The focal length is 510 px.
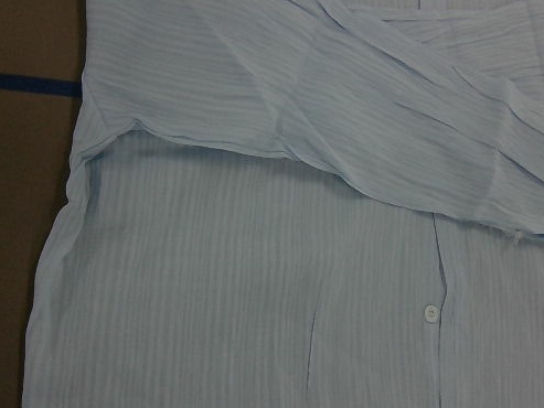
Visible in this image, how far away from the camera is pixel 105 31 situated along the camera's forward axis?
13.10 inches

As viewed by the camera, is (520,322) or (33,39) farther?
(520,322)

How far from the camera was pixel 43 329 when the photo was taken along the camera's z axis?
0.973ft

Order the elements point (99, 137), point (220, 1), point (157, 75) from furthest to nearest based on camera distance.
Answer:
1. point (220, 1)
2. point (157, 75)
3. point (99, 137)

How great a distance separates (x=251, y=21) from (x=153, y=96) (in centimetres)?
9.0

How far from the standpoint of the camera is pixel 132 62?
33.4 centimetres

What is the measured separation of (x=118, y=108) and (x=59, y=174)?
54 mm

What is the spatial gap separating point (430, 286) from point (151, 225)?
0.202 metres

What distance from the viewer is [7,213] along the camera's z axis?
305 mm

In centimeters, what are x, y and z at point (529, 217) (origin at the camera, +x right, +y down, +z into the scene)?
(20.5, 1.1, 39.8)

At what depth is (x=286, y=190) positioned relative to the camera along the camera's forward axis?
35.3cm

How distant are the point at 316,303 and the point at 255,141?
11.6cm

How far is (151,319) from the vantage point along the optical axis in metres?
0.317

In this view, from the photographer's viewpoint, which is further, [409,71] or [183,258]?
[409,71]

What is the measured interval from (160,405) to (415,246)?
0.666ft

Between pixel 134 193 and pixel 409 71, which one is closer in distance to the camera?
pixel 134 193

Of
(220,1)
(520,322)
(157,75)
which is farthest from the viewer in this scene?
(520,322)

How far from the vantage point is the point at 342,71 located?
37.4cm

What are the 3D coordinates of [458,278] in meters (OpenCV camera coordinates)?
(0.139, 0.056, 0.378)

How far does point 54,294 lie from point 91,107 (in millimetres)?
113

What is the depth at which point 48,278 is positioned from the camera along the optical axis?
0.301m

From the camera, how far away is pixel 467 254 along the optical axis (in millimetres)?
383

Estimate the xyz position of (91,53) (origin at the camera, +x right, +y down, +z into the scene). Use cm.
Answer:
(-11.3, -9.4, 32.7)
